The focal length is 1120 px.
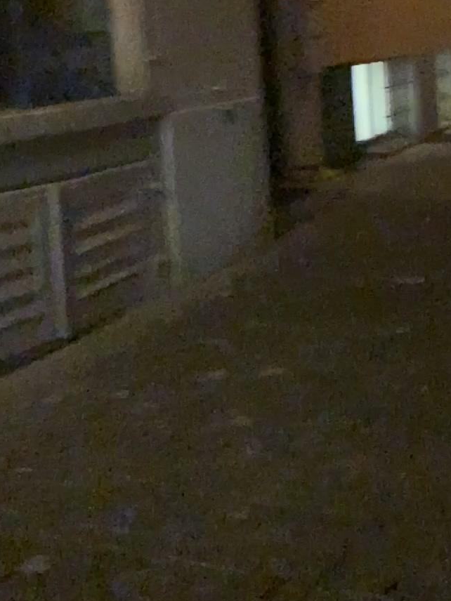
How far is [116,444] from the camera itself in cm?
419

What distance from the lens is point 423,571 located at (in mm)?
3229

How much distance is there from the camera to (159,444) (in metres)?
4.18

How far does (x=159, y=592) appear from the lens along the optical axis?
10.4 feet
